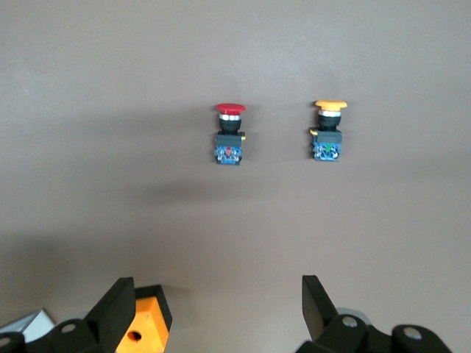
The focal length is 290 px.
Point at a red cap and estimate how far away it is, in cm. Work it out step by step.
Position in the image: (226, 108)
Edge pixels: (216, 107), (243, 110)
Span in pixels = sqrt((243 - 216)^2 + (110 - 107)^2) = 27 px
Physical span: about 3.4 cm
Distance from the camera = focal length * physical span / span in pixels = 290 * 3.4 / 27 = 36.5 cm
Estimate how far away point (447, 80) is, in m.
0.371
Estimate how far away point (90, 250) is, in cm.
44.7
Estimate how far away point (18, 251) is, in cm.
44.8
